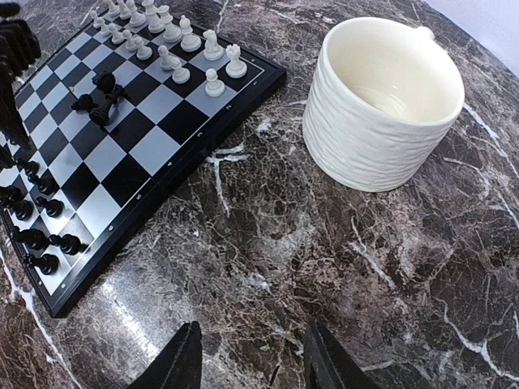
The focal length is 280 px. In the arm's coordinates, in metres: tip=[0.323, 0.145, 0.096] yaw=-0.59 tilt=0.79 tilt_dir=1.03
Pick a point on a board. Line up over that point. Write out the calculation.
Board: at (116, 172)
Spot straight below the gripper: (260, 315)
Offset right in the image ≈ -0.110 m
Offset up in the image ≈ 0.102 m
Image right, in the arm's axes = (cos(yaw), sin(yaw)) = (cos(-0.59), sin(-0.59)) = (0.831, -0.556)
Image up, in the arm's axes = (-sin(yaw), cos(yaw)) = (0.556, 0.831)
Move = offset right · image right + offset up · image up = -0.110 · (0.831, -0.556) + 0.102 · (0.556, 0.831) = (-0.035, 0.146) m
New position = tip + move = (0.323, 0.145) + (-0.035, 0.146) = (0.288, 0.291) m
Length of the move = √((-0.035)² + 0.146²) = 0.150 m
Lined up to begin with (within 0.02 m)? 0.150 ≥ 0.02, so no
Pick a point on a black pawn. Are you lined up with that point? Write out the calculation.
Black pawn: at (54, 207)
Spot straight below the gripper: (260, 315)
Offset right in the image ≈ -0.165 m
Offset up in the image ≈ 0.072 m
Image right, in the arm's axes = (cos(yaw), sin(yaw)) = (cos(-0.59), sin(-0.59)) = (0.831, -0.556)
Image up, in the arm's axes = (-sin(yaw), cos(yaw)) = (0.556, 0.831)
Move = offset right · image right + offset up · image up = -0.165 · (0.831, -0.556) + 0.072 · (0.556, 0.831) = (-0.097, 0.152) m
New position = tip + move = (0.323, 0.145) + (-0.097, 0.152) = (0.226, 0.297) m
Length of the move = √((-0.097)² + 0.152²) = 0.180 m
Lined up (within 0.02 m)? 0.180 ≥ 0.02, so no
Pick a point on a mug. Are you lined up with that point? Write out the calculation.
Mug: at (386, 97)
Spot straight below the gripper: (260, 315)
Offset right in the image ≈ 0.103 m
Offset up in the image ≈ 0.155 m
Image right, in the arm's axes = (cos(yaw), sin(yaw)) = (cos(-0.59), sin(-0.59)) = (0.831, -0.556)
Image up, in the arm's axes = (-sin(yaw), cos(yaw)) = (0.556, 0.831)
Move = offset right · image right + offset up · image up = 0.103 · (0.831, -0.556) + 0.155 · (0.556, 0.831) = (0.172, 0.072) m
New position = tip + move = (0.323, 0.145) + (0.172, 0.072) = (0.495, 0.217) m
Length of the move = √(0.172² + 0.072²) = 0.186 m
Lined up (within 0.02 m)? 0.186 ≥ 0.02, so no
